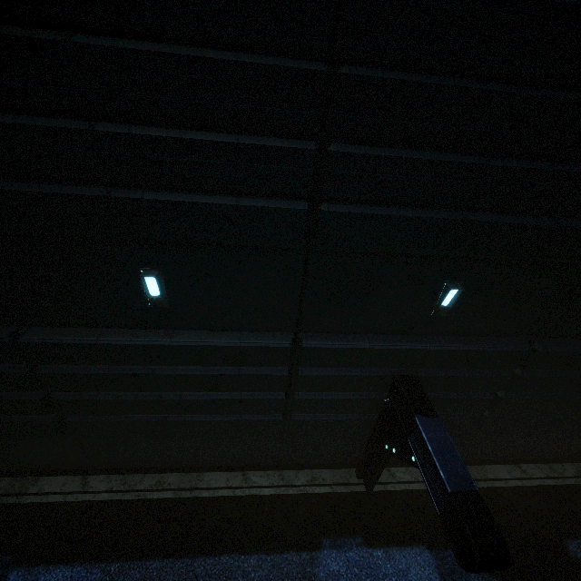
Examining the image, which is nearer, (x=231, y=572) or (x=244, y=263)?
(x=244, y=263)

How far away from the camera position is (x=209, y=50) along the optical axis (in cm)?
374

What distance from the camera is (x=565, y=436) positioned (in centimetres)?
1016

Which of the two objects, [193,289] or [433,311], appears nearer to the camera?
[193,289]

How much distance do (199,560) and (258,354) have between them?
6.15m

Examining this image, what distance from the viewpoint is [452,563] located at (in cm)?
823

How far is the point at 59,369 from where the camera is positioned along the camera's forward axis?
21.8 feet

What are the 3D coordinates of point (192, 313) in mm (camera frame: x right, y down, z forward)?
(-2103, 494, 6203)

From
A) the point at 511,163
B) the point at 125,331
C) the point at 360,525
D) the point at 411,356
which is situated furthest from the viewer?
the point at 360,525

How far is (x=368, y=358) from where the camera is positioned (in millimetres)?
7008

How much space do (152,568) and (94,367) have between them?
223 inches

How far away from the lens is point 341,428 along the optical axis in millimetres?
8633

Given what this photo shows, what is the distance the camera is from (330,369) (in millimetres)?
7285

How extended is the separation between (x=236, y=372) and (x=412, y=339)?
436 centimetres

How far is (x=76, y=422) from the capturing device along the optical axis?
25.1 feet

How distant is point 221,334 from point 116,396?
3265 mm

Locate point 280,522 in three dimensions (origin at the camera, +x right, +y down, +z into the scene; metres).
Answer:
(-0.28, 6.93, 8.68)

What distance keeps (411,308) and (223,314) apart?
4164mm

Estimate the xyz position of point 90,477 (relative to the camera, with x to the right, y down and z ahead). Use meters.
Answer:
(-6.35, 5.95, 9.22)

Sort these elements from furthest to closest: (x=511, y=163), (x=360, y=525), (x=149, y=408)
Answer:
(x=360, y=525)
(x=149, y=408)
(x=511, y=163)

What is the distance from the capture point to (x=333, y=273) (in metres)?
5.88

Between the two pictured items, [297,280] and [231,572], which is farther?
[231,572]

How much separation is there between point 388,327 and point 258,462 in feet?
22.0
